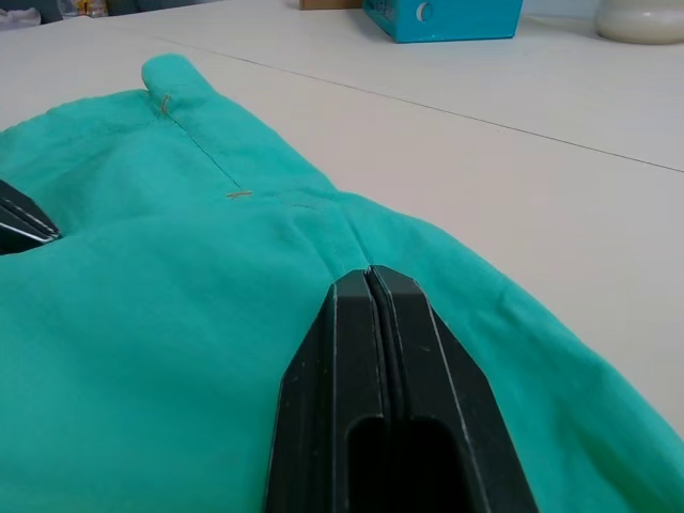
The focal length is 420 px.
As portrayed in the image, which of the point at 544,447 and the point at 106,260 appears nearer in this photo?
the point at 544,447

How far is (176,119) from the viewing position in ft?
0.649

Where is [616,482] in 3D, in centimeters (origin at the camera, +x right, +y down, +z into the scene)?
(4.7, 3.9, 7.0)

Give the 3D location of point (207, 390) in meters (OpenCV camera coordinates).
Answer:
(-0.027, 0.028, 0.085)

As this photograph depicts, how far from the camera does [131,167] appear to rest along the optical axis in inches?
6.48

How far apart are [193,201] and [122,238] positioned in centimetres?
3.6

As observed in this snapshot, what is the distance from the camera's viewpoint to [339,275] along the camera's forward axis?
0.103m

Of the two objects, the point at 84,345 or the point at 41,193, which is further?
the point at 41,193

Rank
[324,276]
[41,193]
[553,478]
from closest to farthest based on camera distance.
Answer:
[553,478], [324,276], [41,193]

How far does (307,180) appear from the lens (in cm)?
16.1

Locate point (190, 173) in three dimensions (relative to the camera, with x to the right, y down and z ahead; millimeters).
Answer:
(-58, -30, 160)

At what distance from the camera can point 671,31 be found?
15.90 inches

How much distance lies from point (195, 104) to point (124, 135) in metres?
0.036

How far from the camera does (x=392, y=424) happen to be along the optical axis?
57mm

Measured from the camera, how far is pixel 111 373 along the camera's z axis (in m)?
0.088

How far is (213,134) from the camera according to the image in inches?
7.27

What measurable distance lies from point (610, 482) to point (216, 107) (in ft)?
0.670

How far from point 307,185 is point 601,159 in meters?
0.154

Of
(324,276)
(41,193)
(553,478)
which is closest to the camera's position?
(553,478)

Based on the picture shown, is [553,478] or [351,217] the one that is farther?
[351,217]

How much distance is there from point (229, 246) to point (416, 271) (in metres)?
0.048

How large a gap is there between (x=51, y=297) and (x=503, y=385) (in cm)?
10.5

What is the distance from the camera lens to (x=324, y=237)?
0.114 metres
